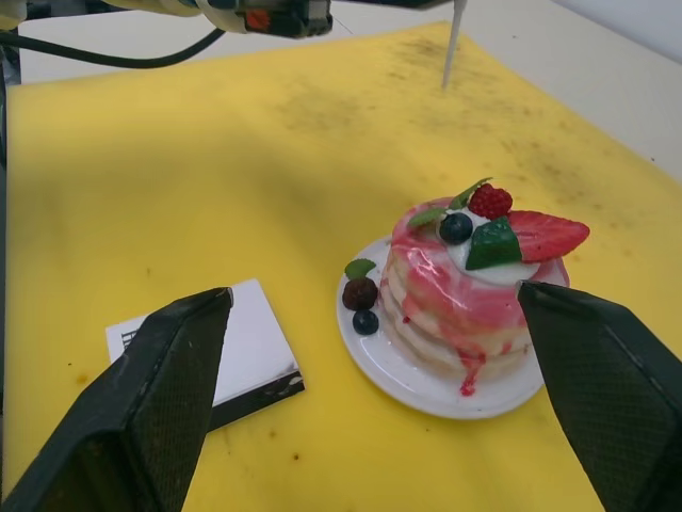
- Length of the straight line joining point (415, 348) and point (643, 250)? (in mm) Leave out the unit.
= 202
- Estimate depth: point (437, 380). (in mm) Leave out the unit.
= 204
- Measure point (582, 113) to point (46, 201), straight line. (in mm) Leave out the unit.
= 493
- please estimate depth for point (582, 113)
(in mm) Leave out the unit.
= 427
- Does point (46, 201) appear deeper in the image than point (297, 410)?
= yes
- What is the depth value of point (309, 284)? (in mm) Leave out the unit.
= 252
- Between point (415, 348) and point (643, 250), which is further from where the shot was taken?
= point (643, 250)
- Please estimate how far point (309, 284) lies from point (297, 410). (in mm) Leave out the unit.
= 76
